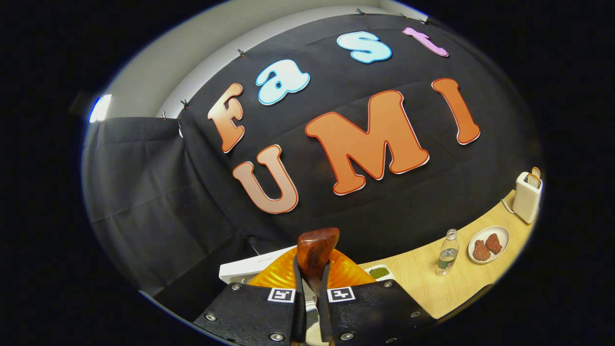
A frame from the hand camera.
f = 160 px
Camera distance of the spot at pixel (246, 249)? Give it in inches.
28.2 inches
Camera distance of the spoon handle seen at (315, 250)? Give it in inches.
3.4 inches
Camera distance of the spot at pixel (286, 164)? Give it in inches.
22.6 inches
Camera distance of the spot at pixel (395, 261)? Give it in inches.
18.3 inches
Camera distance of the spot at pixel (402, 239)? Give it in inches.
19.6 inches
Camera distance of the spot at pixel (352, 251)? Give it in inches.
22.9 inches
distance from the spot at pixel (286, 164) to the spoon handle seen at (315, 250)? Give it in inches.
19.8 inches
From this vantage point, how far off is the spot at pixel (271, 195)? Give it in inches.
25.4 inches
